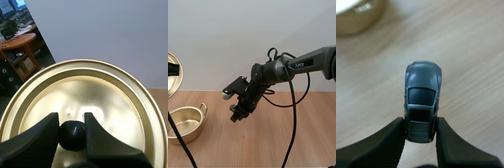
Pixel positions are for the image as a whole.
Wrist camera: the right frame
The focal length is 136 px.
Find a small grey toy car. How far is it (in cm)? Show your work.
Pixel: (422, 99)
Edges: (404, 100), (438, 102)
Size in the image = √((438 − 404)² + (102 − 100)²) = 34 px
True size ≈ 2.4 cm
Distance from the camera = focal length × true size / size in the image = 136 × 2.4 / 34 = 9.6 cm
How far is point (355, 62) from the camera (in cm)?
18.2
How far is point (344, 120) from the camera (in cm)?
17.2
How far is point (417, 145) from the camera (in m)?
0.173
